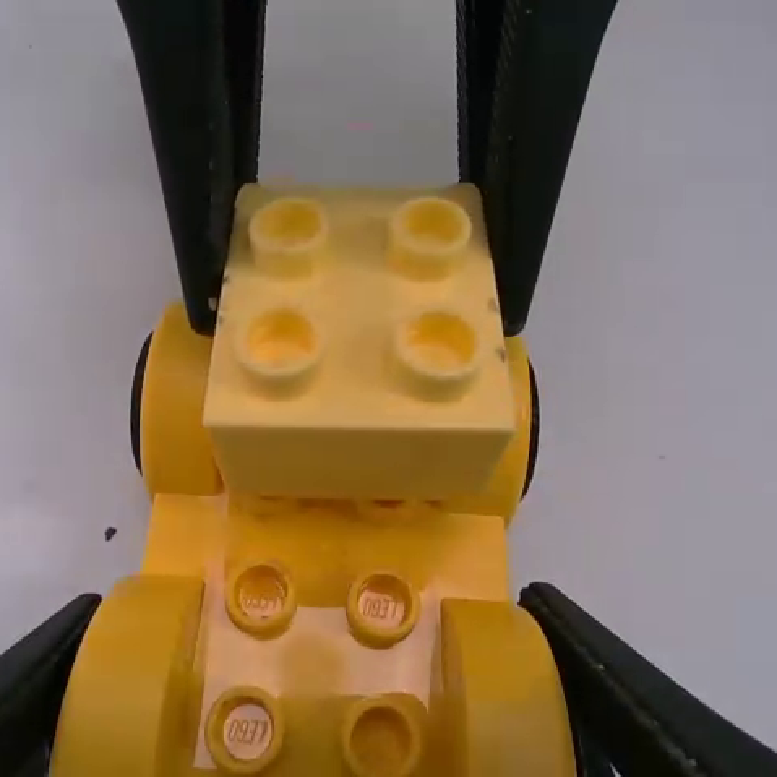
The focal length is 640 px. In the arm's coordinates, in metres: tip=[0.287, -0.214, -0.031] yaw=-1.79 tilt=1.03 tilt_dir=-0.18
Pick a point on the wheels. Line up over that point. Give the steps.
Wheels: at (534, 430)
Where the gripper would land: (312, 625)
Gap right in the picture ≈ 0.035 m
Gap up in the picture ≈ 0.024 m
Picture right, in the arm's axes = (cos(yaw), sin(yaw)) = (cos(-1.79), sin(-1.79)) = (-0.217, -0.976)
Picture up, in the arm's axes = (-sin(yaw), cos(yaw)) = (0.976, -0.217)
Move = gap right · picture right + gap up · picture up = 0.035 · (-0.217, -0.976) + 0.024 · (0.976, -0.217) = (0.016, -0.039) m
Goal = tip + move = (0.287, -0.214) + (0.016, -0.039) = (0.303, -0.253) m
Distance to move = √(0.016² + (-0.039)²) = 0.042 m
Lined up to begin with (within 0.02 m)? 0.042 ≥ 0.02, so no
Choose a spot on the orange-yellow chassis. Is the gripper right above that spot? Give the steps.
Orange-yellow chassis: at (321, 545)
Where the gripper would land: (312, 625)
Gap right in the picture ≈ 0.003 m
Gap up in the picture ≈ 0.007 m
Picture right, in the arm's axes = (cos(yaw), sin(yaw)) = (cos(-1.79), sin(-1.79)) = (-0.217, -0.976)
Picture up, in the arm's axes = (-sin(yaw), cos(yaw)) = (0.976, -0.217)
Move = gap right · picture right + gap up · picture up = 0.003 · (-0.217, -0.976) + 0.007 · (0.976, -0.217) = (0.006, -0.004) m
Goal = tip + move = (0.287, -0.214) + (0.006, -0.004) = (0.293, -0.218) m
Distance to move = √(0.006² + (-0.004)²) = 0.007 m
Lined up (within 0.02 m)? 0.007 < 0.02, so yes
